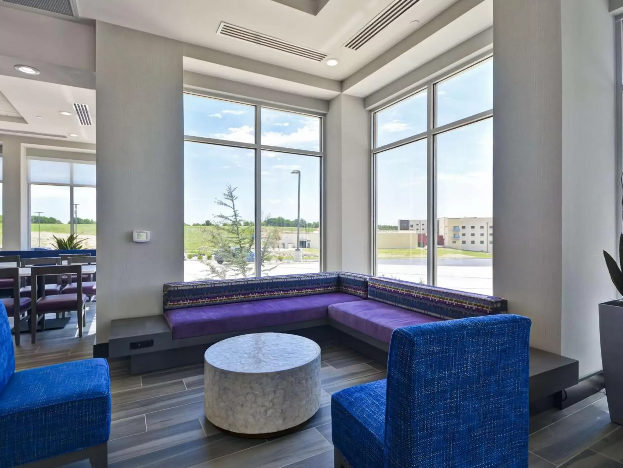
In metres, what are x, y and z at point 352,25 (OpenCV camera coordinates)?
(0.43, -2.16, 3.54)

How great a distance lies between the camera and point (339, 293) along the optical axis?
456cm

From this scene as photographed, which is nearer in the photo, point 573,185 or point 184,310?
point 573,185

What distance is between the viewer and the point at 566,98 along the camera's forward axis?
2536mm

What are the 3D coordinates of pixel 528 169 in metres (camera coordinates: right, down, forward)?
(1.73, -0.52, 2.75)

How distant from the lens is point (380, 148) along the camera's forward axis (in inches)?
195

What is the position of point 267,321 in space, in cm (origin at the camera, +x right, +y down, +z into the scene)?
(-45, 89, 350)

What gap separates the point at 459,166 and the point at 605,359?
7.27 ft

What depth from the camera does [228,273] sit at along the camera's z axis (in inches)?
178

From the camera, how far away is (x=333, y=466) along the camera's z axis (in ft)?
6.06

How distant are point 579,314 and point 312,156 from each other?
3728 mm

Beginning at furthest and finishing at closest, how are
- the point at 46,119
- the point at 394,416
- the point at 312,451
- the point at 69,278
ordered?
the point at 46,119, the point at 69,278, the point at 312,451, the point at 394,416

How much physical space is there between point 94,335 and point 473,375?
4.39 metres

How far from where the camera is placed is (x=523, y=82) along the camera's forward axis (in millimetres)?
2768

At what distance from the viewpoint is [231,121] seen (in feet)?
14.9

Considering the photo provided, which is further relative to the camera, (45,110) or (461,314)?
(45,110)

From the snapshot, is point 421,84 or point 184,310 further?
point 421,84

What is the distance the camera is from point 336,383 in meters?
2.87

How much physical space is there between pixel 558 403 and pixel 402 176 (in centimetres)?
298

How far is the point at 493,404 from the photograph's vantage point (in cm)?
129

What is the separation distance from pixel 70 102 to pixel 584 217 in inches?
266

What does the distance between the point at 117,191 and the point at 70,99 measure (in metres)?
2.88

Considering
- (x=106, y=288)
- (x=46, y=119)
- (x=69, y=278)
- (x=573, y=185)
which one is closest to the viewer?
(x=573, y=185)
